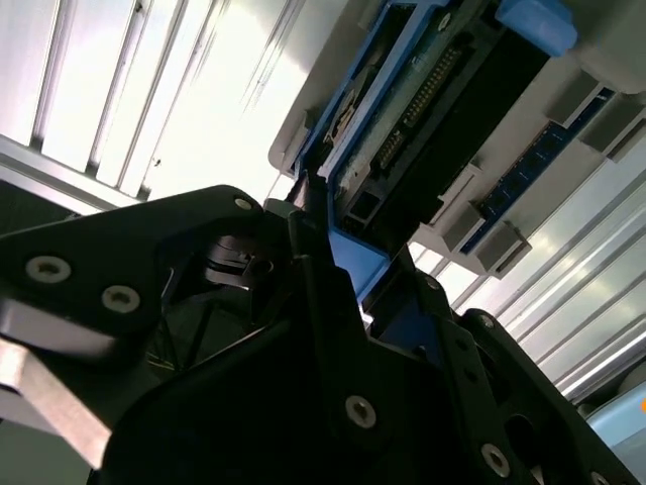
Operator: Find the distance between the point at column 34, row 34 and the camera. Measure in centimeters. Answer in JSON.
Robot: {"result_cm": 25.1}
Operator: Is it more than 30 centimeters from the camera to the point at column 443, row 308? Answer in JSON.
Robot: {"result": false}
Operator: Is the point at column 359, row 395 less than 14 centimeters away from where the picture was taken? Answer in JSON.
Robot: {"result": true}
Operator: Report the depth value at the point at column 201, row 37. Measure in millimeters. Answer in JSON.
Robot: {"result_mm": 252}
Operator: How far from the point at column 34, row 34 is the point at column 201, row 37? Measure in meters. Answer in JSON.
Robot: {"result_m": 0.106}
